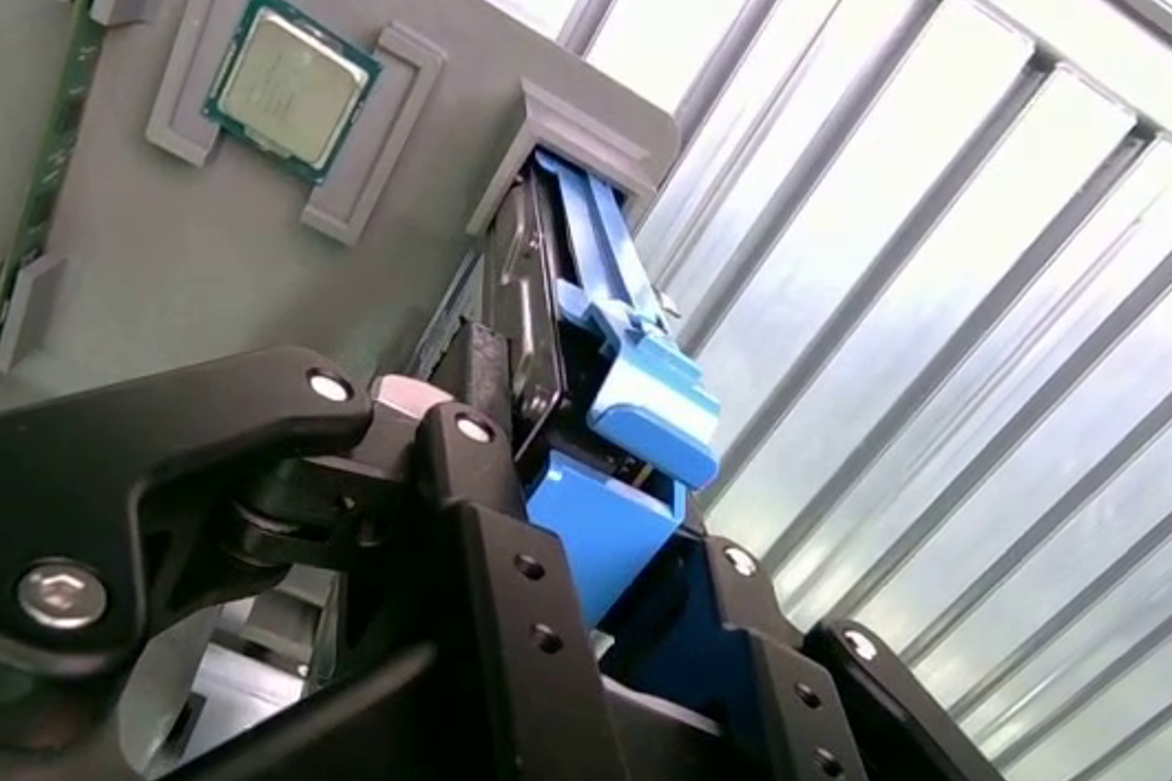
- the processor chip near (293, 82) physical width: 3.7 centimetres
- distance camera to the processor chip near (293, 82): 23.4 centimetres
